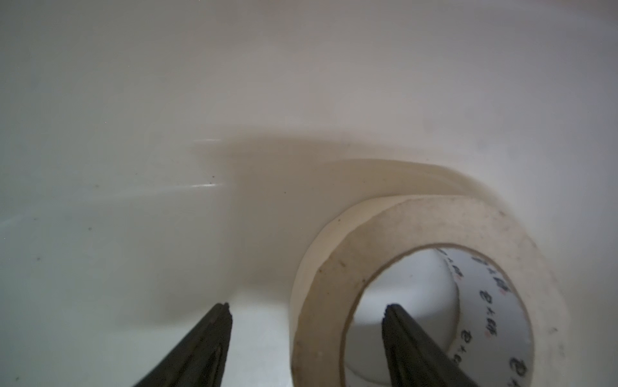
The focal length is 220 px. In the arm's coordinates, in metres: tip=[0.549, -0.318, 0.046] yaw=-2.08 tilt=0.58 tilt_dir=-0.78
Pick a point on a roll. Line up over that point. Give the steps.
Roll: pixel (435, 221)
Spot straight below the gripper: (308, 314)
Error right in the image: about 0.048 m
Error up in the image: about 0.038 m
Image right, in the arm's axes = (cos(yaw), sin(yaw)) = (cos(-2.08), sin(-2.08)) = (-0.487, -0.873)
Image up, in the arm's axes = (-sin(yaw), cos(yaw)) = (0.873, -0.487)
Move = error right * image right + error up * image up = 0.048 * (-0.487, -0.873) + 0.038 * (0.873, -0.487) = (0.010, -0.060) m
New position = tip + move = (0.549, -0.318) + (0.010, -0.060) = (0.559, -0.378) m
Distance to move = sqrt(0.010^2 + (-0.060)^2) = 0.061 m
Lined up already (within 0.02 m)? 0.061 >= 0.02, so no
